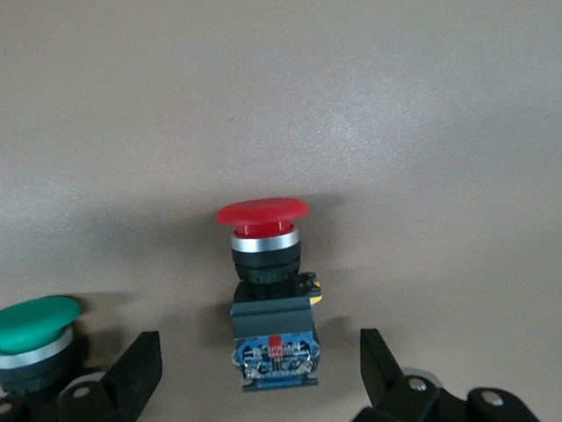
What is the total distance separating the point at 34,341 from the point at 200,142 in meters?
0.110

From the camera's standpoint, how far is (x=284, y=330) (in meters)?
0.142

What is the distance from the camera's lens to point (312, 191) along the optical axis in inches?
6.35

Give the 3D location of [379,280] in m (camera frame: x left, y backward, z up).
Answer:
(-0.047, -0.166, -0.033)

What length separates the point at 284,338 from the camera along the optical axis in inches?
5.62

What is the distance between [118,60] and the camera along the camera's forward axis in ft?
0.505

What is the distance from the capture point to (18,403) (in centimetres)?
9.8

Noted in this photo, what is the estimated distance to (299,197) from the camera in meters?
0.161

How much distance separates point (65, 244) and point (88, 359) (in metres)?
0.059

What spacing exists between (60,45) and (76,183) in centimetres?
6.3

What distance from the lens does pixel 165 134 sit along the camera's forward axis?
158 millimetres

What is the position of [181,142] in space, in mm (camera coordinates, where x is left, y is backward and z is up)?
(47, -158, 32)

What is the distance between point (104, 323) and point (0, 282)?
54mm

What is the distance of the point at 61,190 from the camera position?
0.160 meters

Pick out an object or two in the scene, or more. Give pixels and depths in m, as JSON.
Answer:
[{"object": "red cap", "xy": [262, 213], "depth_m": 0.145}]
